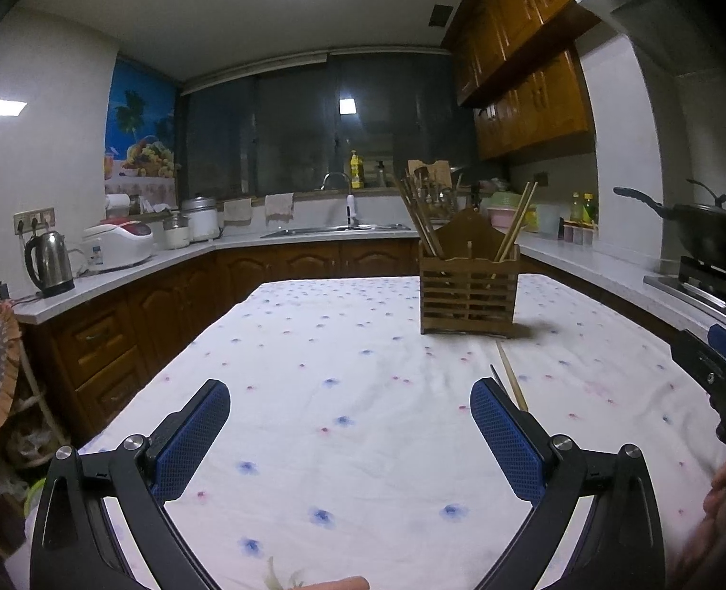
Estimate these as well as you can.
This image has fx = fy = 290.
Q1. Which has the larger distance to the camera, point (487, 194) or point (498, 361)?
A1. point (487, 194)

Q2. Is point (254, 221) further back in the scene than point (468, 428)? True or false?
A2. true

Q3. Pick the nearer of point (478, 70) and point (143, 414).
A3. point (143, 414)

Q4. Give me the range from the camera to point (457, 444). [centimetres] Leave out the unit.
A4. 21.5

